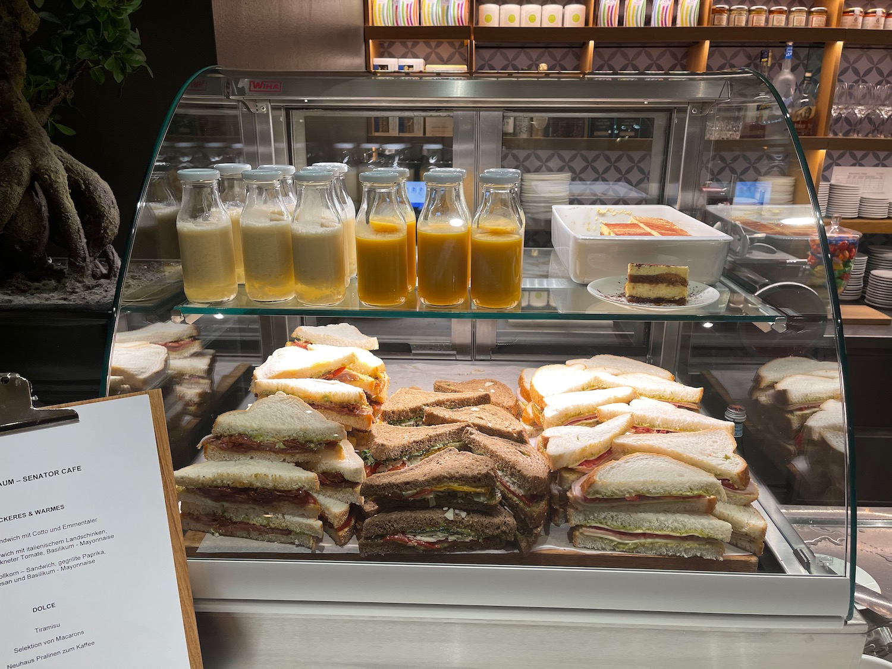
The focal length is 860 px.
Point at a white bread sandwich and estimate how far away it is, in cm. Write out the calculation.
Position in the image: (650, 533)
Opposite edges: (572, 529), (729, 538)
Apparent size = sqrt((729 - 572)**2 + (538 - 529)**2) = 157 px
True size ~ 16.5 cm
Depth = focal length * true size / apparent size = 860 * 16.5 / 157 = 90.4 cm
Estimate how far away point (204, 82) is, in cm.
92.4
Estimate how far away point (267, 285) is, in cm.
86.6
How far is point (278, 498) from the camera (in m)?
0.93
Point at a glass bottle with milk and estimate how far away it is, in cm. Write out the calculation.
Position in the image: (205, 240)
Opposite edges: (194, 169), (212, 302)
Apparent size = sqrt((212 - 194)**2 + (302 - 169)**2) = 134 px
True size ~ 13.5 cm
Depth = focal length * true size / apparent size = 860 * 13.5 / 134 = 86.6 cm
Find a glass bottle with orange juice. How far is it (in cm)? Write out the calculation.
Position in the image: (498, 244)
Opposite edges: (496, 307), (499, 173)
Apparent size = sqrt((499 - 496)**2 + (307 - 173)**2) = 134 px
True size ~ 13.3 cm
Depth = focal length * true size / apparent size = 860 * 13.3 / 134 = 85.4 cm
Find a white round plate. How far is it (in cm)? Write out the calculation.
Position in the image: (618, 294)
Opposite edges: (589, 291), (717, 299)
Apparent size = sqrt((717 - 589)**2 + (299 - 291)**2) = 128 px
True size ~ 13.2 cm
Depth = focal length * true size / apparent size = 860 * 13.2 / 128 = 88.7 cm
